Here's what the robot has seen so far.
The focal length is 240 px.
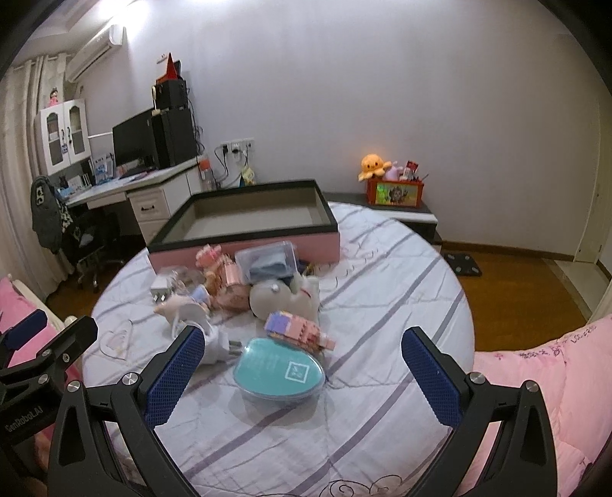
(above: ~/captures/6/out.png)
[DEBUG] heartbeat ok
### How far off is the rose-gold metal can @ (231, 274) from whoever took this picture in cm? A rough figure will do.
Estimated at 26 cm.

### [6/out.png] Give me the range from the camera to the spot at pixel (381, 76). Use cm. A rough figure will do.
Depth: 103 cm.

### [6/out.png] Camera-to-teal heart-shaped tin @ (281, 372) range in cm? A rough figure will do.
Estimated at 17 cm.

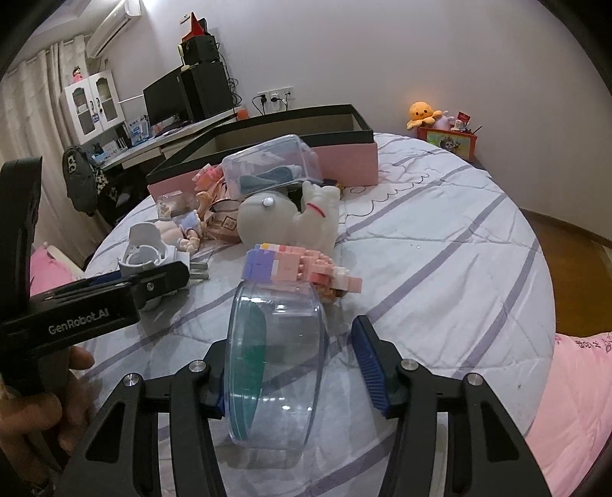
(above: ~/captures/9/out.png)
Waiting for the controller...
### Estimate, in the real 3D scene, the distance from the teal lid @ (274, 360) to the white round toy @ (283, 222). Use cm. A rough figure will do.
I'd say 9 cm.

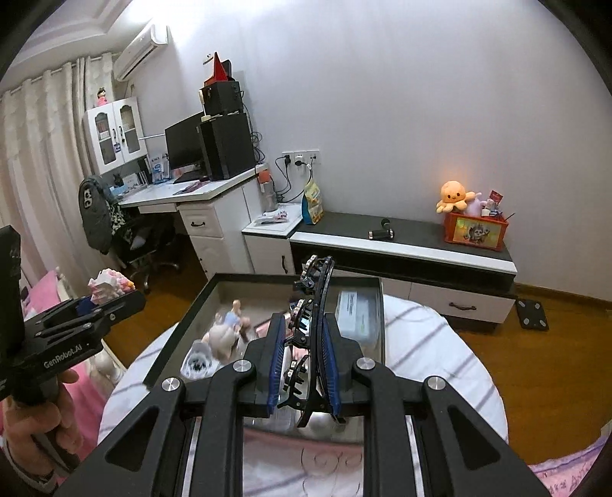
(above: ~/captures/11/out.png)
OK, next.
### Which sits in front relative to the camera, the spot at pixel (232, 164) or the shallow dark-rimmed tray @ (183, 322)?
The shallow dark-rimmed tray @ (183, 322) is nearer the lens.

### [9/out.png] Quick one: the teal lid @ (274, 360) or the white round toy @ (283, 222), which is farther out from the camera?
The more distant is the white round toy.

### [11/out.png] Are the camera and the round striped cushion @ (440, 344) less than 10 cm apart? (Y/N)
N

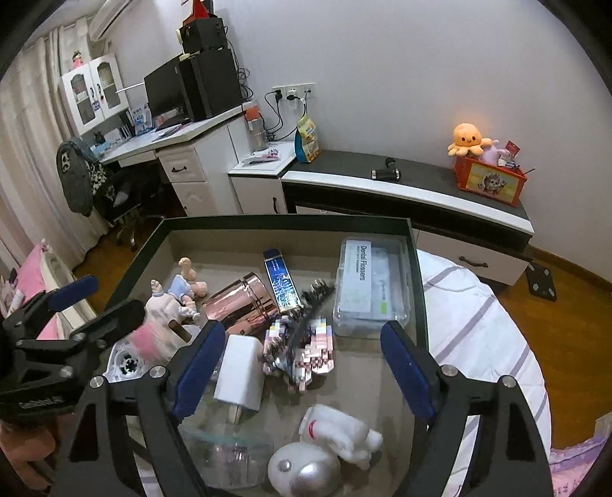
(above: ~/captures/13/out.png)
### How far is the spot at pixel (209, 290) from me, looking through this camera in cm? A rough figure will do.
Maybe 24 cm.

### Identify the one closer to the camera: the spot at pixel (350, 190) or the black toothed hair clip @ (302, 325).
Looks like the black toothed hair clip @ (302, 325).

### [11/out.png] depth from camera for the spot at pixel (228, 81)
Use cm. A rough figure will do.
Roughly 101 cm.

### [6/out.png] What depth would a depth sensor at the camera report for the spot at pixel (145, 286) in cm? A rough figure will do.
The camera is 30 cm from the spot at pixel (145, 286).

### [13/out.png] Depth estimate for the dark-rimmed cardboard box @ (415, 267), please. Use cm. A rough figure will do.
Maybe 16 cm.

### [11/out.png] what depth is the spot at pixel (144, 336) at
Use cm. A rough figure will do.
Looks like 128 cm.

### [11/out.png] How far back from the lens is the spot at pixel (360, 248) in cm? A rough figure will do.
107 cm or so.

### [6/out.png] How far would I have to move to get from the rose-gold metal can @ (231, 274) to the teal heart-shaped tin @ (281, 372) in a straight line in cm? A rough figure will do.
~14 cm

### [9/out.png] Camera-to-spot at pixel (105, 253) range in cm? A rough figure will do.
That's 23 cm.

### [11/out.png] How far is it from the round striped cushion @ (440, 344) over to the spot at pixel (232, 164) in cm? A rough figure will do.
My estimate is 132 cm.

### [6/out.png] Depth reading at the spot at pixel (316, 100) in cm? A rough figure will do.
It's roughly 120 cm from the lens.

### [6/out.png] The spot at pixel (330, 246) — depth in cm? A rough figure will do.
I'd say 32 cm.

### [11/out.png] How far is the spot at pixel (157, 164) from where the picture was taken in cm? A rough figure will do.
It's 185 cm away.

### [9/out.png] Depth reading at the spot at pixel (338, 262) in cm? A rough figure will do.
16 cm.

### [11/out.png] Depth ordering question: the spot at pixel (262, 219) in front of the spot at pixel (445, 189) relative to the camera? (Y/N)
N

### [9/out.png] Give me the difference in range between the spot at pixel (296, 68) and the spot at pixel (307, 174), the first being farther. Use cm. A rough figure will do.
It's 91 cm deeper.

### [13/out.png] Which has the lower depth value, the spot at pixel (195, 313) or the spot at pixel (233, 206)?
The spot at pixel (195, 313), I think.

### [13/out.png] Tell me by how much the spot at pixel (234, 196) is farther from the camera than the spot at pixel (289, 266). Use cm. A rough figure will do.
The spot at pixel (234, 196) is 97 cm farther back.

